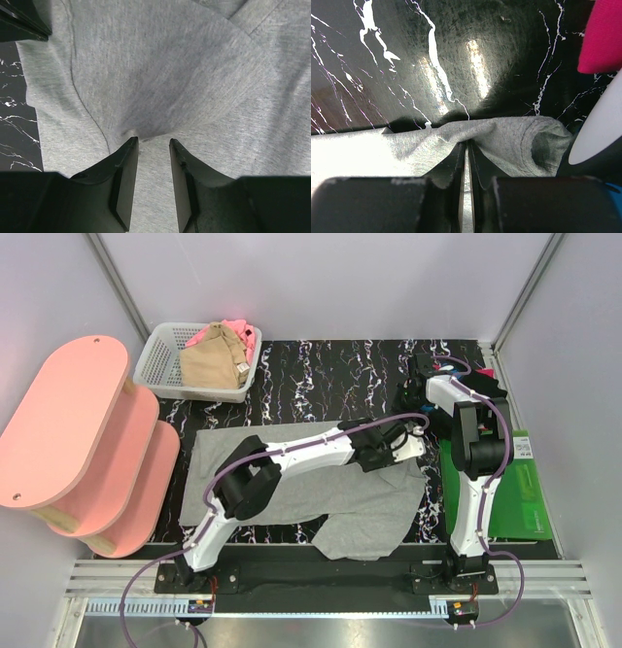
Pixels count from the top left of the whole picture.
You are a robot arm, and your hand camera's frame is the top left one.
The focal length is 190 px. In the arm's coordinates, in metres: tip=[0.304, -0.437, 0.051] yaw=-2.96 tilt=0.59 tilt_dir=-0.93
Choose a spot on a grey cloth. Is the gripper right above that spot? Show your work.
Grey cloth: pixel (170, 72)
Going straight down, the gripper lands at: (161, 131)
Offset right in the picture ≈ 0.005 m
Offset up in the picture ≈ 0.052 m
Picture right, in the arm's axes = (cos(yaw), sin(yaw)) = (cos(-2.96), sin(-2.96)) = (-0.984, -0.181)
Picture up, in the arm's axes = (-sin(yaw), cos(yaw)) = (0.181, -0.984)
Move = offset right × picture right + offset up × picture up = 0.005 × (-0.984, -0.181) + 0.052 × (0.181, -0.984) = (0.004, -0.052) m
New position = tip + move = (0.304, -0.437) + (0.004, -0.052) = (0.308, -0.489) m
Distance to move = √(0.004² + (-0.052)²) = 0.052 m
Lined up (within 0.02 m)? 0.052 ≥ 0.02, so no
